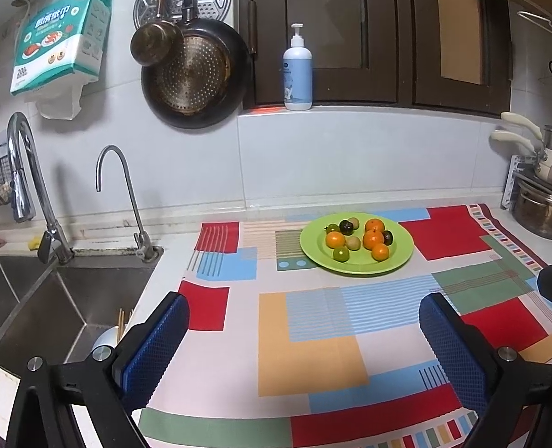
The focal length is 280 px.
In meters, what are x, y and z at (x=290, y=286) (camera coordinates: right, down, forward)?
(0.022, 0.099, 0.439)

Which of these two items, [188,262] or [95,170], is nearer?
[188,262]

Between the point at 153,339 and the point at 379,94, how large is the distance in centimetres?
65.2

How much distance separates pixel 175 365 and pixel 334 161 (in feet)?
1.582

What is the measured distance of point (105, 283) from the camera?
554 mm

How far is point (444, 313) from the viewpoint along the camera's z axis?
8.4 cm

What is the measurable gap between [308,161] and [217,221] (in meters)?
0.239

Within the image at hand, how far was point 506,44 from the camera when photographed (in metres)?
0.461

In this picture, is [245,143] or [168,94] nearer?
[168,94]

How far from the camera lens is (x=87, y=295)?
0.572m

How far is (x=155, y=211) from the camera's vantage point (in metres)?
0.614

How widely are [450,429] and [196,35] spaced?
0.679 m

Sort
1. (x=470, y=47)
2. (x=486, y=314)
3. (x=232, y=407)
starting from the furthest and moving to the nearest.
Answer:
(x=470, y=47) → (x=486, y=314) → (x=232, y=407)

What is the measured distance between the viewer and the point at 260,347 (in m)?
0.333

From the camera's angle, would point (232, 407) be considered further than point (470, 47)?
No

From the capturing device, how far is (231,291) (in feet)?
1.434

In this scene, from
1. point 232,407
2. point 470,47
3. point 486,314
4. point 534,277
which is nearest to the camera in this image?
point 232,407

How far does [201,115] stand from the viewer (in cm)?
49.3

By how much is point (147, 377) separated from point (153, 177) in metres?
0.579

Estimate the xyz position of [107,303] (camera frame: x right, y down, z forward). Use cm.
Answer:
(-41.8, 19.7, 58.0)

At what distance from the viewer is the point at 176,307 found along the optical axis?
0.103m

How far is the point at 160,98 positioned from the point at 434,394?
0.631 m

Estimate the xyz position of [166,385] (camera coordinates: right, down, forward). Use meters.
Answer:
(-0.136, 0.193, 0.278)
